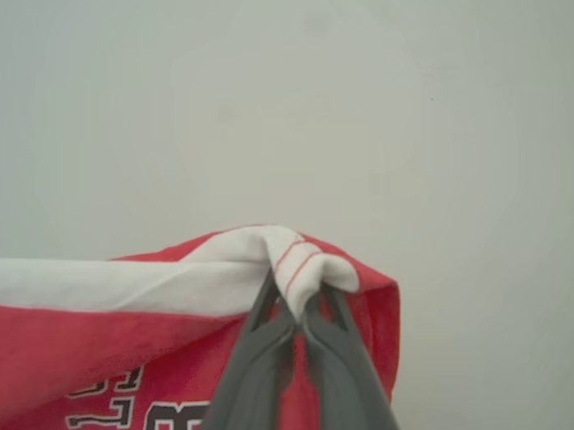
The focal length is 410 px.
The depth of the point at x=89, y=137 is 446 mm.
The vector from the point at x=25, y=191 to the point at x=89, y=137 has a length of 106 mm.
Relative to the camera, the point at x=25, y=191 is deeper than the point at x=448, y=345 by 88 mm.
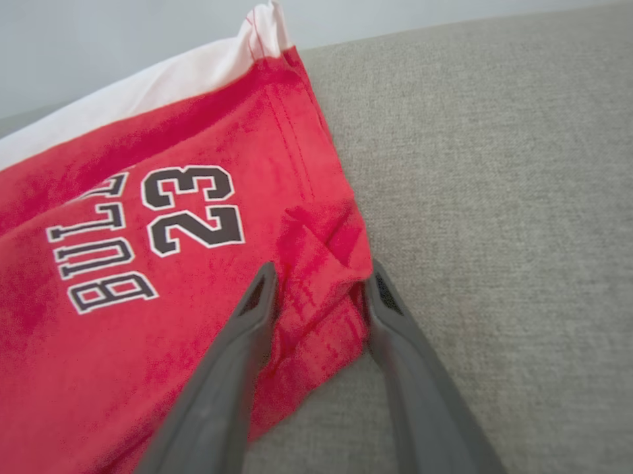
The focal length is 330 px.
The depth of the point at x=485, y=263 is 110 mm.
The vector from the point at x=457, y=262 to the point at x=393, y=146 has a length of 62 mm.
Relative to the camera, the point at x=393, y=146 is deeper than the point at x=421, y=268 by 32 mm.
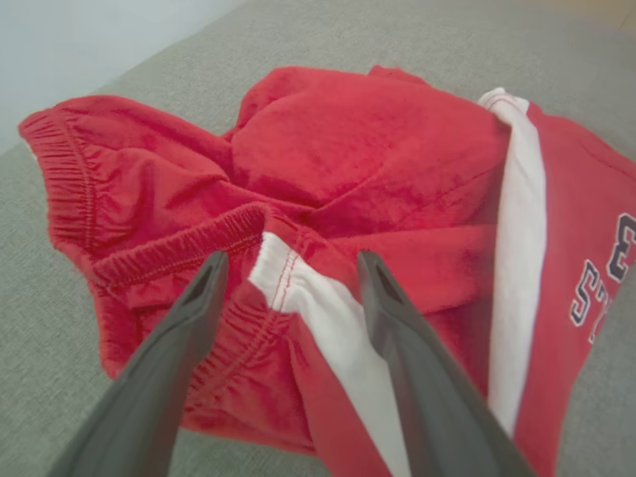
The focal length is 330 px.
The depth of the point at x=40, y=449 is 115 mm.
The vector from the point at x=301, y=106 to the point at x=201, y=97 has a length of 143 mm.
Relative to the camera, the point at x=201, y=97 is deeper than the point at x=301, y=106 by 99 mm.
